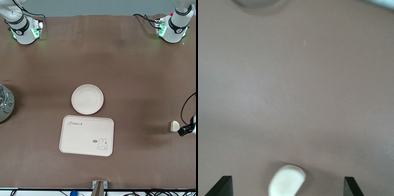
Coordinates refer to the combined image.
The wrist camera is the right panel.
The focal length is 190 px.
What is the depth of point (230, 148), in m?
0.314
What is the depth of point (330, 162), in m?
0.308
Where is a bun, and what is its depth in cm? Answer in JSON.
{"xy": [287, 186], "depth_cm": 28.0}
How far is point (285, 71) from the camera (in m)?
0.311
